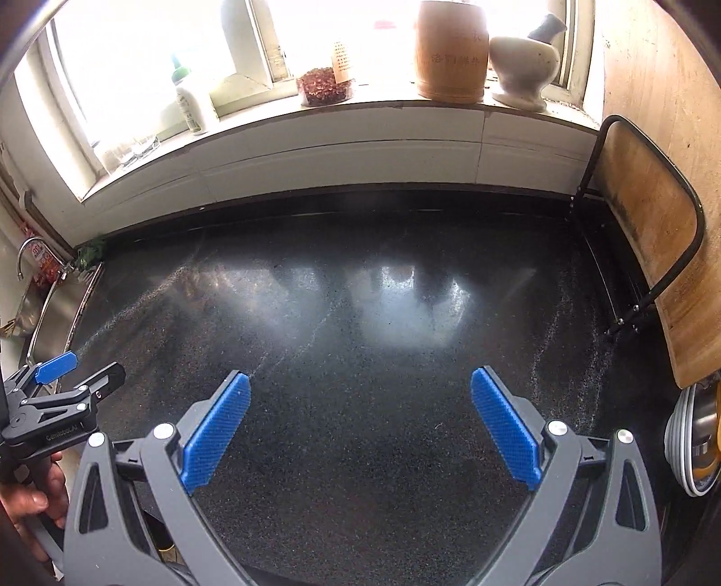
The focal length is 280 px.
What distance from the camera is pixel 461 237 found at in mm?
377

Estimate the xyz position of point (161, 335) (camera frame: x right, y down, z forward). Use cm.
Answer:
(-32.1, 6.4, 35.3)

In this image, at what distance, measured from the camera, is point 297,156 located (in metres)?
0.36

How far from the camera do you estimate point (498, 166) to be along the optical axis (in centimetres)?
34.3

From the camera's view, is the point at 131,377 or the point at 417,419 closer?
the point at 417,419

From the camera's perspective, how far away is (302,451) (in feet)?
0.83

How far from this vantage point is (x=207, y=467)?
0.218 ft

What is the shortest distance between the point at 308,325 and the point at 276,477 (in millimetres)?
185

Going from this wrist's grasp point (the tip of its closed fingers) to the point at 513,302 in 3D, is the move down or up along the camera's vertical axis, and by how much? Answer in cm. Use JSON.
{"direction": "up", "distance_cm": 2.7}

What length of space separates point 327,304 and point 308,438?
0.16 metres

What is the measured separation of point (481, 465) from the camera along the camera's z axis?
222 millimetres

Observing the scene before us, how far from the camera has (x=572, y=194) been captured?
1.126ft

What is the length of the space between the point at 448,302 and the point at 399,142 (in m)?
0.23

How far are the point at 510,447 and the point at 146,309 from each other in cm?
54.1

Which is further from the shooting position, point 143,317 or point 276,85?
point 143,317

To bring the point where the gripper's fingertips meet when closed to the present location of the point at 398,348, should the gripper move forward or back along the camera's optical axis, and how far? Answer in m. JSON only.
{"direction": "forward", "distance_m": 0.175}

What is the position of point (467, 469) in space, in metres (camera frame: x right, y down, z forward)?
(0.104, 0.174, 0.223)

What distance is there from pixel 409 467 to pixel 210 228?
51.4 centimetres

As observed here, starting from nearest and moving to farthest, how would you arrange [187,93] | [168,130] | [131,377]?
[187,93], [131,377], [168,130]

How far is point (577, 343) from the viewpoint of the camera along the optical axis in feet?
0.88

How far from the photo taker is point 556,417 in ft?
0.76

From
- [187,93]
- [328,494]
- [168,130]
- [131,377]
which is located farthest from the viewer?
[168,130]

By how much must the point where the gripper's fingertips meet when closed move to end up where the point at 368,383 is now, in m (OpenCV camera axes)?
(0.005, 0.058, 0.157)

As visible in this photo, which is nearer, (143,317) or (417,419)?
(417,419)

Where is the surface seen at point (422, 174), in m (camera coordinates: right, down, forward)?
(0.088, -0.180, 0.378)

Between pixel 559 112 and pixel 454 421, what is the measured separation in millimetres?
444

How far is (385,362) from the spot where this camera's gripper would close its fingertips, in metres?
0.17
